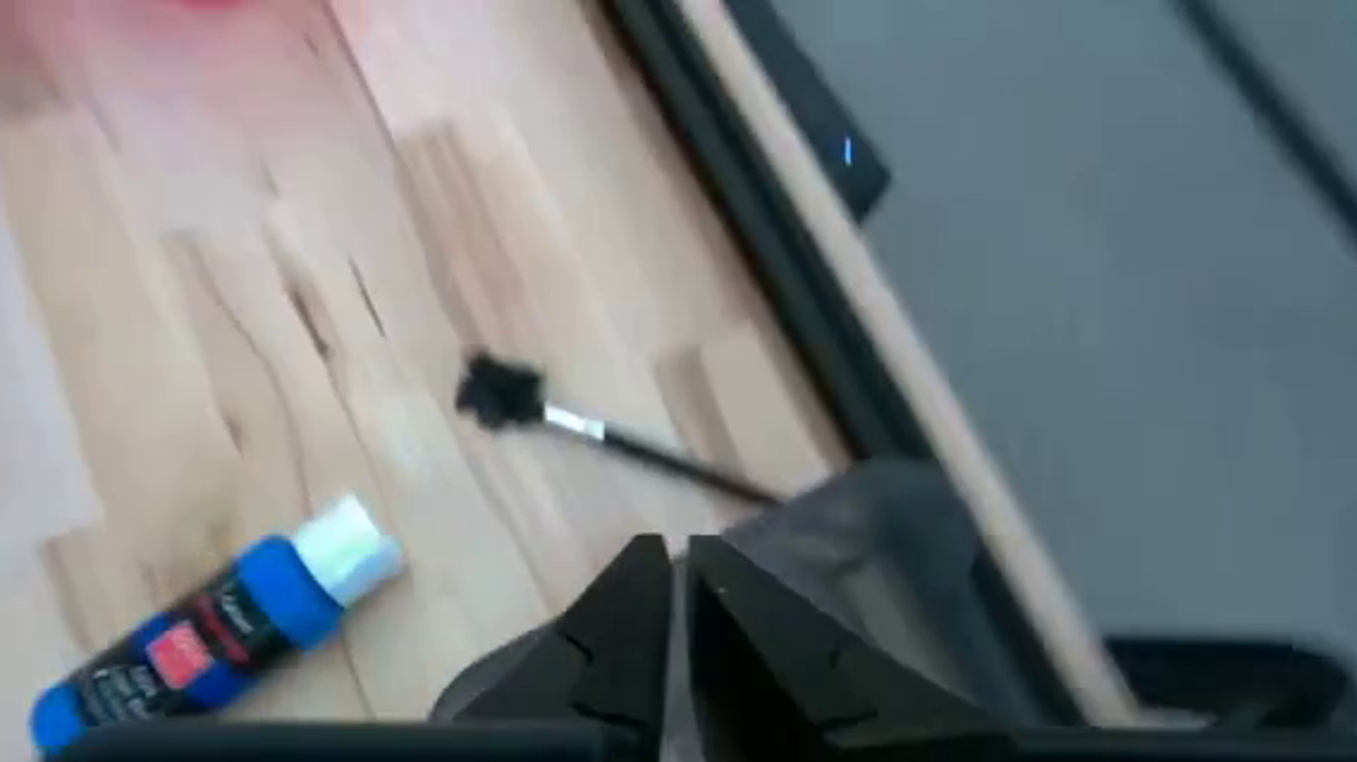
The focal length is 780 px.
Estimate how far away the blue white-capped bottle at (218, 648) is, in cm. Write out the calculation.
Actual size ≈ 3.0 cm
Opposite edges: (183, 598), (247, 688)
Apparent size = √((247 - 183)² + (688 - 598)²) = 110 px
Distance = focal length · actual size / apparent size = 780 · 3.0 / 110 = 21.3 cm
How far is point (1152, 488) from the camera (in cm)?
119.9
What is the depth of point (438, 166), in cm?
28.1
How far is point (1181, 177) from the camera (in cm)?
134.3
